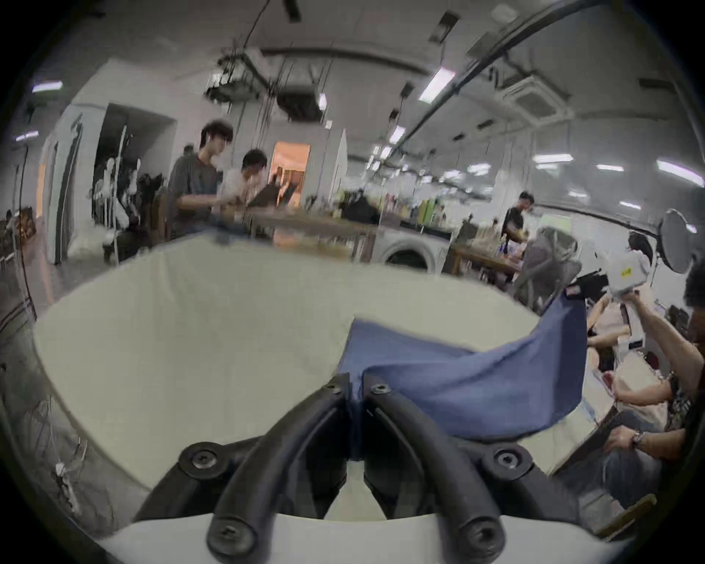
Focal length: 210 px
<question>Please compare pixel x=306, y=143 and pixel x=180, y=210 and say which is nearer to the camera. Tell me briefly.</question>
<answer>Between pixel x=180, y=210 and pixel x=306, y=143, the nearer to the camera turns out to be pixel x=180, y=210.</answer>
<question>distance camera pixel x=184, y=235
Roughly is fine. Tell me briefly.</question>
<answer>In this image, the depth of pixel x=184, y=235 is roughly 42 inches.</answer>
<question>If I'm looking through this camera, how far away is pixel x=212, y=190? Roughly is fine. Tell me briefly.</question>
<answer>Pixel x=212, y=190 appears at a camera distance of 46 inches.</answer>
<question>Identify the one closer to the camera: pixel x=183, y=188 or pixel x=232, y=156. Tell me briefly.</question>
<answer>From the camera's viewpoint, the closer of pixel x=183, y=188 and pixel x=232, y=156 is pixel x=183, y=188.</answer>
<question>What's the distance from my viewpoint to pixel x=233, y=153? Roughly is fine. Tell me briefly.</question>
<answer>Pixel x=233, y=153 lies at roughly 182 inches from the camera.</answer>
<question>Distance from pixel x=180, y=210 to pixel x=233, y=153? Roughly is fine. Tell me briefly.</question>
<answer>Measured in 3D, the distance from pixel x=233, y=153 to pixel x=180, y=210 is 212 inches.</answer>
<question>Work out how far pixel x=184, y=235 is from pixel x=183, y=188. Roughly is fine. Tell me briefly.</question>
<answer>Pixel x=183, y=188 lies at a distance from pixel x=184, y=235 of about 12 inches.</answer>
